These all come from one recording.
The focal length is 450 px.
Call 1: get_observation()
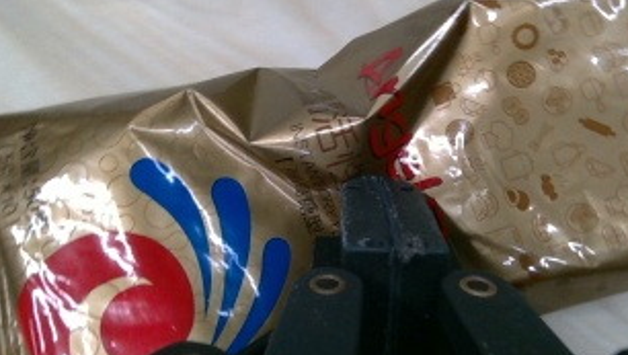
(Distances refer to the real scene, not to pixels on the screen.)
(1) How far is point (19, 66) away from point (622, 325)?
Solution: 19.0 centimeters.
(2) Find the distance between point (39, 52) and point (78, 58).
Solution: 1.4 centimeters.
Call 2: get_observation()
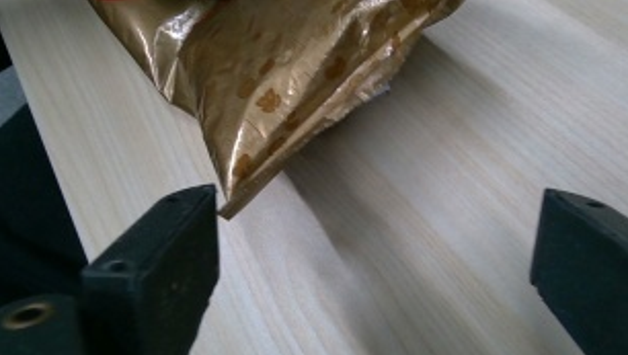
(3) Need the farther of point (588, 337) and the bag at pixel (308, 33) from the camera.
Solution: The bag at pixel (308, 33).
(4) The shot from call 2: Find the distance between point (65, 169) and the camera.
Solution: 20.3 centimeters.
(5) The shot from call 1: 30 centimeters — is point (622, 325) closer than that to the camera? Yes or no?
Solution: Yes.
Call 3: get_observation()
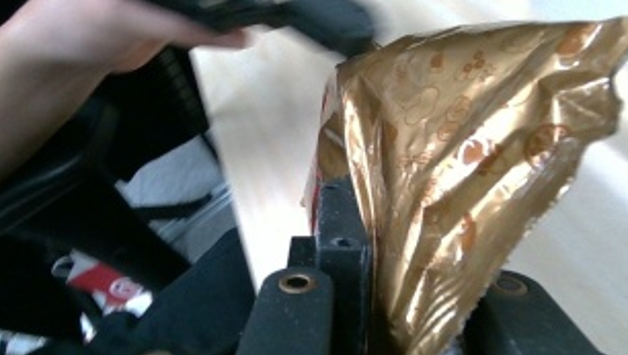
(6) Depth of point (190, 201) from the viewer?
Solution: 146.8 centimeters.
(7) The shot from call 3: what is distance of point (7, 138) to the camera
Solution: 32.9 centimeters.
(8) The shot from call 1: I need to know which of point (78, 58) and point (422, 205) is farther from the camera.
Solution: Point (78, 58).
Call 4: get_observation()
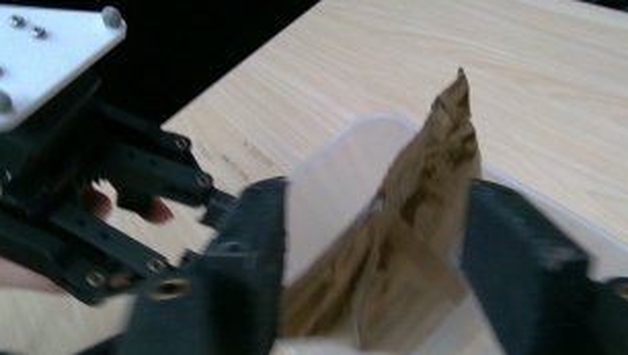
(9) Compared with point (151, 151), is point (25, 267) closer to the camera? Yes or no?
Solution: Yes.
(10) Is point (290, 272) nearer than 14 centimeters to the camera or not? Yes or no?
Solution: No.
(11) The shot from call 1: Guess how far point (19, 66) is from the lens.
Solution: 14.5 centimeters.
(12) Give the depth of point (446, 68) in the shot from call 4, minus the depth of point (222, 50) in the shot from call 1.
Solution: 28.5 centimeters.
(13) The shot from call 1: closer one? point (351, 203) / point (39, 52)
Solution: Point (351, 203).
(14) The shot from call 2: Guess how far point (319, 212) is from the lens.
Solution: 14.4 centimeters.
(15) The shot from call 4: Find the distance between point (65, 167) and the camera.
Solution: 19.3 centimeters.
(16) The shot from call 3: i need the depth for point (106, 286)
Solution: 126.2 centimeters.
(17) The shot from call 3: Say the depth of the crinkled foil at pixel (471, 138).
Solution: 6.7 centimeters.
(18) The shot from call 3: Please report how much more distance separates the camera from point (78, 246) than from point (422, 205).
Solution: 37.4 centimeters.
